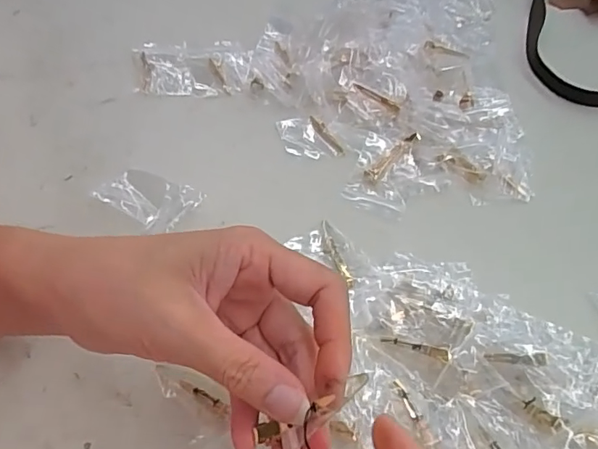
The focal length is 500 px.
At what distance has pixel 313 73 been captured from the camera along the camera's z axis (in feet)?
1.406

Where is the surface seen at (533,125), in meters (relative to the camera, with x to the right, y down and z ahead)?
(0.207, -0.087, 0.433)

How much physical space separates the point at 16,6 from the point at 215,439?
0.473m

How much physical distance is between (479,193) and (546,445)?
7.57 inches

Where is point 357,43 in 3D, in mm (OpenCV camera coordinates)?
(51, -155, 435)

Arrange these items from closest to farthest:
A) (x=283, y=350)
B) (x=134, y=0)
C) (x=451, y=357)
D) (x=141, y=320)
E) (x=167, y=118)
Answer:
(x=141, y=320), (x=283, y=350), (x=451, y=357), (x=167, y=118), (x=134, y=0)

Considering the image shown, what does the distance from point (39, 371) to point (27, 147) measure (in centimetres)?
19.1

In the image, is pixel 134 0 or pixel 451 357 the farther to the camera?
pixel 134 0

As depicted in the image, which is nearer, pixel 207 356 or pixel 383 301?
pixel 207 356

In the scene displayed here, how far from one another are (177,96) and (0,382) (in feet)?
0.849

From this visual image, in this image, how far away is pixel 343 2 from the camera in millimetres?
492

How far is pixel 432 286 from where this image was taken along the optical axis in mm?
308

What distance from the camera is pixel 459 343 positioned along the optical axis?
11.11 inches

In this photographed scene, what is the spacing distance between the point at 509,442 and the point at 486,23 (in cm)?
38.5

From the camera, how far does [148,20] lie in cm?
59.7

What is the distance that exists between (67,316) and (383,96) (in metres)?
0.299

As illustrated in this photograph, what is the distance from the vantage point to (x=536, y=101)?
445 mm

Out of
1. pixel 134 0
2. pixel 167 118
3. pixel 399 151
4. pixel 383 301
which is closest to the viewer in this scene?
pixel 383 301

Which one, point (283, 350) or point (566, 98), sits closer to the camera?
point (283, 350)

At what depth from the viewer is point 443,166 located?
1.244 feet

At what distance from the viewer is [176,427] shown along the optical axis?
0.879 feet

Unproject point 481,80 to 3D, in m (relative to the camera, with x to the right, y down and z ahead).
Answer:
(0.159, -0.125, 0.434)

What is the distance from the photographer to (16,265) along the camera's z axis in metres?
0.215
